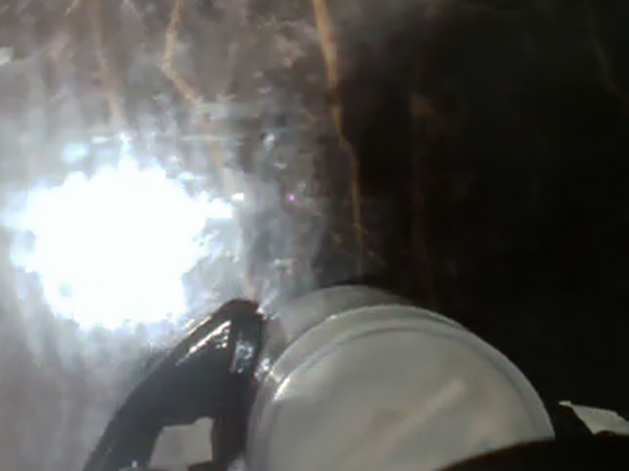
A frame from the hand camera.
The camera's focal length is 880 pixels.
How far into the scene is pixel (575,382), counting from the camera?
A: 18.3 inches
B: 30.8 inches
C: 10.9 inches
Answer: C
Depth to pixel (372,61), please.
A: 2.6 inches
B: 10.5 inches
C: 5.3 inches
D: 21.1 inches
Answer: B
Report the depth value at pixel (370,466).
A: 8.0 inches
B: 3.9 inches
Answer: A
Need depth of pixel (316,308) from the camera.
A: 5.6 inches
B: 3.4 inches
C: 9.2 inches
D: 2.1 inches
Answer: C
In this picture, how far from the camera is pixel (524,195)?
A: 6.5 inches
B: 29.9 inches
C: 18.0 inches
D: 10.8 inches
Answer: D
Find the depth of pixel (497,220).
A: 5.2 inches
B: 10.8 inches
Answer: B
